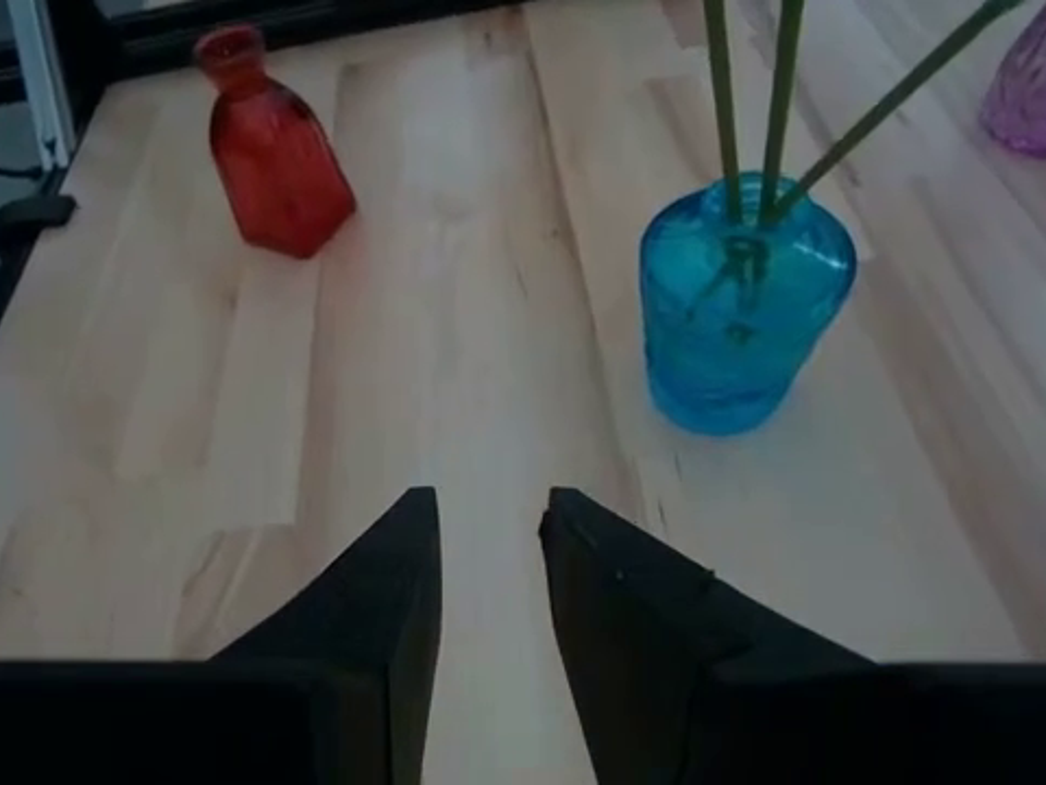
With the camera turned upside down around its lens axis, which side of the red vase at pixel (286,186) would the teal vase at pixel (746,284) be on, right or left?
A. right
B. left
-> B. left
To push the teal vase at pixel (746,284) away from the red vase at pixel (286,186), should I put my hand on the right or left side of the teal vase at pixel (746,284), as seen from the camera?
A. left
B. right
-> A. left
